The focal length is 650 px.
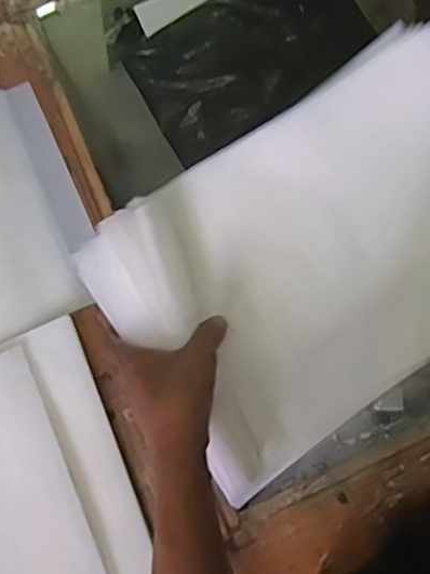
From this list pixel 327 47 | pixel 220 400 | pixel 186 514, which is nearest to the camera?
pixel 186 514

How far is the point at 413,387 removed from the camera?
1.920 feet

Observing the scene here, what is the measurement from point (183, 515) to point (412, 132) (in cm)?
35.9

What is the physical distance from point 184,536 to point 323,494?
17.8 centimetres

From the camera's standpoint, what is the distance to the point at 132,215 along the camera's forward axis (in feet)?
1.75

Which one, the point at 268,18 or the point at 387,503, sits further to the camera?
the point at 268,18

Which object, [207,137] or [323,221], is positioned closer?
[323,221]

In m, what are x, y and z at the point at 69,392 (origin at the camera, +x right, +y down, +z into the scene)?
(-0.127, 0.091, 0.591)

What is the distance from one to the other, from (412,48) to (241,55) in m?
0.20

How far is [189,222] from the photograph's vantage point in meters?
0.57

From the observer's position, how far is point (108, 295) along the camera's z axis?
1.829 feet

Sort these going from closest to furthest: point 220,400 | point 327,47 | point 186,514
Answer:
point 186,514 → point 220,400 → point 327,47

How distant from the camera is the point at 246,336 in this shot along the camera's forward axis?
1.914 ft

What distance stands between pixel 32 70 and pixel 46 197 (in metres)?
0.14

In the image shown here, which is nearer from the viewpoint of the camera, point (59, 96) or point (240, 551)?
point (240, 551)

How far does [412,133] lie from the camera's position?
549mm

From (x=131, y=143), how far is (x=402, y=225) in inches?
22.58

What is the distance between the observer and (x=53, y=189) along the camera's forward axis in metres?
0.65

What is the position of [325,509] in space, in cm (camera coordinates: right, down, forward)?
(9.6, 19.0, 57.4)

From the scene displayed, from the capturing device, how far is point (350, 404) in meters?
0.59

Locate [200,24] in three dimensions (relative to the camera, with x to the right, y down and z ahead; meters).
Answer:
(-0.016, -0.280, 0.668)

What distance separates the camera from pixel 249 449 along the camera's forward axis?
1.792 ft

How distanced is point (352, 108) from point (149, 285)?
23.5cm
